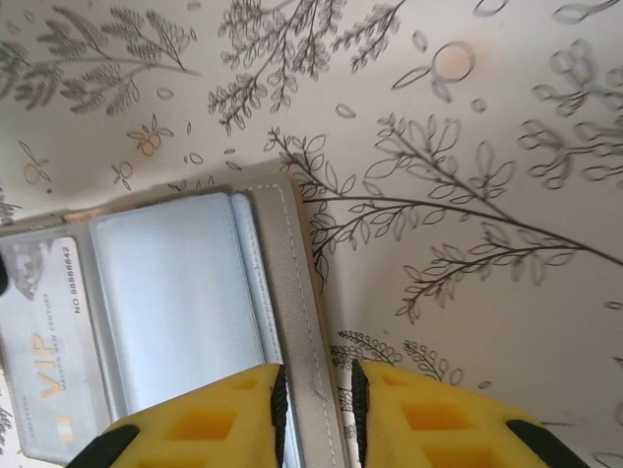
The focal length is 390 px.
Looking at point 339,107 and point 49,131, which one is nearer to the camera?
point 339,107

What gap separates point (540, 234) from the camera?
86 millimetres

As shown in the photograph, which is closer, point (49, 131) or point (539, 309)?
point (539, 309)

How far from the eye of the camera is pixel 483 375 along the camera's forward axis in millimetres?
95

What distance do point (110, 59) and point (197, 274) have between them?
7.9 cm

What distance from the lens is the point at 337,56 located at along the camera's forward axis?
99mm

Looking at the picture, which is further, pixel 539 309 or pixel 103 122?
pixel 103 122

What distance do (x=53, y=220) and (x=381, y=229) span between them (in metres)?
0.13

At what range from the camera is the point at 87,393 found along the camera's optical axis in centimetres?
14.8

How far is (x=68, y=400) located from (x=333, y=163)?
14.3 centimetres

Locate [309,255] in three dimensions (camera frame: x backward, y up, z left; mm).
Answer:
(-108, -6, 1)

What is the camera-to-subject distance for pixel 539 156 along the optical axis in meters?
0.08

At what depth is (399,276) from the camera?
0.10 m

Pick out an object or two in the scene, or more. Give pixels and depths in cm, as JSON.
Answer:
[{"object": "opened card holder", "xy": [184, 293], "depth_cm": 12.1}]

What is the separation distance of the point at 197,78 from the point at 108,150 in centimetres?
4.5

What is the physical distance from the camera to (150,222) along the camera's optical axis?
12.2 centimetres

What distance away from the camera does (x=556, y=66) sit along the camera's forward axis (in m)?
0.08

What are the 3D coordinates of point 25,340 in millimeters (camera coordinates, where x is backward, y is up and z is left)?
(-158, -44, 118)
